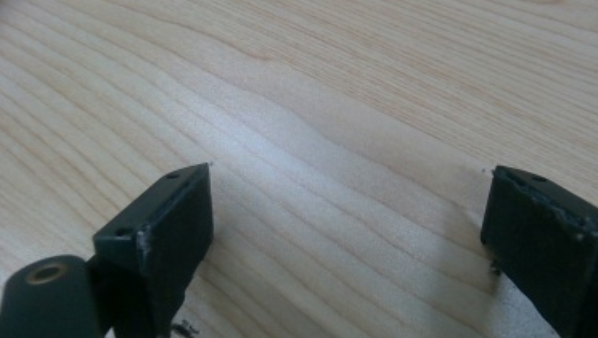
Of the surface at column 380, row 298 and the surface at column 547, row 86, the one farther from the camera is the surface at column 547, row 86.
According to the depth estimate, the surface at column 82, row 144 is 0.12 meters from the camera.
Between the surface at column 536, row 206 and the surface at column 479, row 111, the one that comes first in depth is the surface at column 536, row 206.
